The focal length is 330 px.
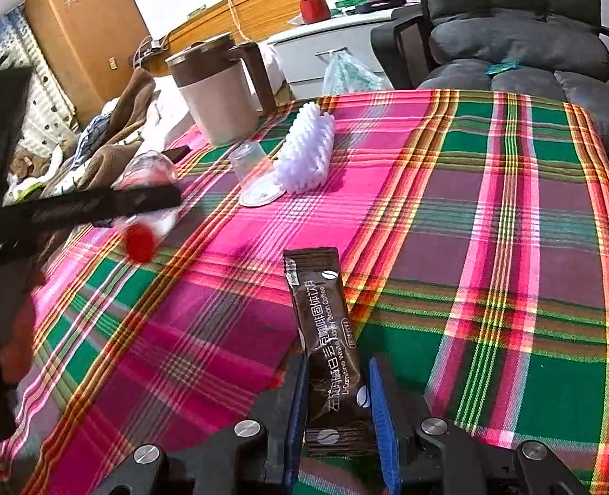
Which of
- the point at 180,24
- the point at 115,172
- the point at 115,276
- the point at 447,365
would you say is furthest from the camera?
the point at 180,24

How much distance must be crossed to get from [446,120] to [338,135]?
10.5 cm

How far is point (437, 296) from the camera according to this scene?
0.145 meters

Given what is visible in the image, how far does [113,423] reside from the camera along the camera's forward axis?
0.152m

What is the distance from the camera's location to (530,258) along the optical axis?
0.457 feet

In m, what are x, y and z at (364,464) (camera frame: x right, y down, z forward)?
(0.021, 0.080, 0.103)

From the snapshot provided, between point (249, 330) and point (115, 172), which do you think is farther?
point (115, 172)

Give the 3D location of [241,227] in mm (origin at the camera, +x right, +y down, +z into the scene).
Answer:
(-47, -16, 247)

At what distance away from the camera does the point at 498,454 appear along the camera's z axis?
57 millimetres

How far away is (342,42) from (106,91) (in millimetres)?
1715

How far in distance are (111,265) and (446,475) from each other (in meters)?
0.323

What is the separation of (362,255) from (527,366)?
10.5 cm

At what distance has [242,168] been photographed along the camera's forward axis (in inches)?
10.02

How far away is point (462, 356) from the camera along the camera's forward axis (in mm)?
120

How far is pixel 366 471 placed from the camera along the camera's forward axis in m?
0.100

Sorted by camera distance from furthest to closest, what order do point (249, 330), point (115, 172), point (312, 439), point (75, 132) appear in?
point (75, 132), point (115, 172), point (249, 330), point (312, 439)

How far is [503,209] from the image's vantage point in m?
0.170

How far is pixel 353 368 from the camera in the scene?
4.27 inches

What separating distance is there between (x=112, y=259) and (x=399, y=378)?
11.52 inches

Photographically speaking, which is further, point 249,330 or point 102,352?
point 102,352

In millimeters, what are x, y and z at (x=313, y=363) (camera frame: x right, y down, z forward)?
(3, 40, 110)

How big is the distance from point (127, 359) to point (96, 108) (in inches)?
87.71

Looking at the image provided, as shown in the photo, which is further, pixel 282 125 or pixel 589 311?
pixel 282 125
